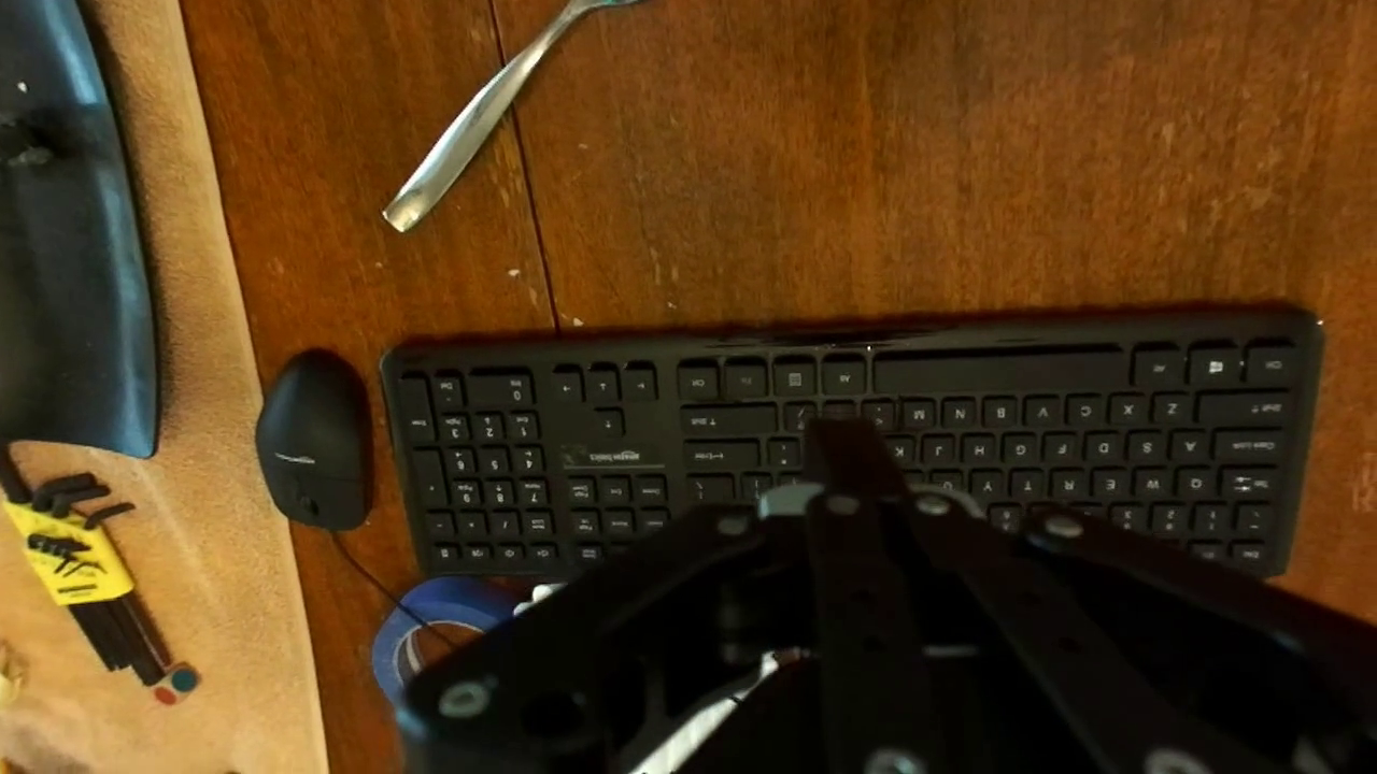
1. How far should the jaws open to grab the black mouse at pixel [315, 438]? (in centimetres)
5.9 cm
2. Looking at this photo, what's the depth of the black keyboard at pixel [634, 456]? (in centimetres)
41.3 cm
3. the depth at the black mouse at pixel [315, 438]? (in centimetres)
42.0 cm
